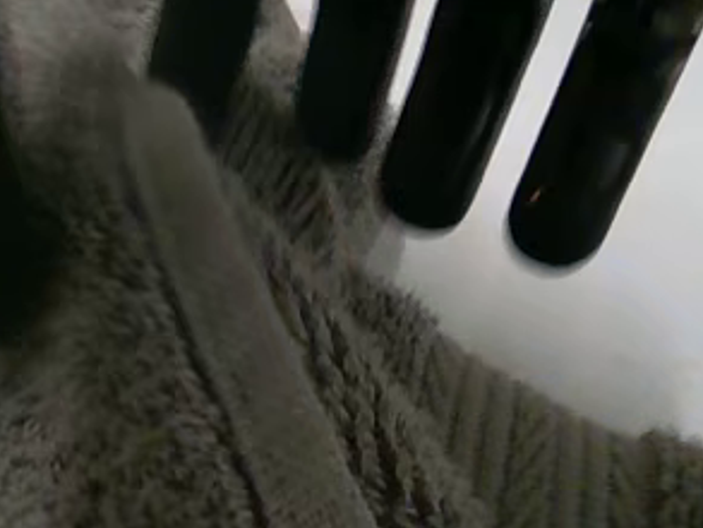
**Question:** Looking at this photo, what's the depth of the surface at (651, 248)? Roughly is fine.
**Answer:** The camera is 0.40 m from the surface at (651, 248).

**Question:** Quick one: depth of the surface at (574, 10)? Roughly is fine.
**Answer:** 0.52 m.

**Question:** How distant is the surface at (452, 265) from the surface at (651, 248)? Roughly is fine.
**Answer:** About 0.08 m apart.

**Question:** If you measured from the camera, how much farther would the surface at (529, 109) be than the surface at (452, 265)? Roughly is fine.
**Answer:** Roughly 0.07 m.

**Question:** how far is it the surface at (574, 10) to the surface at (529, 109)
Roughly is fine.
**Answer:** Somewhere around 0.10 m.

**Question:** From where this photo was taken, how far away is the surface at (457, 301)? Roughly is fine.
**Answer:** Its depth is about 0.37 m.

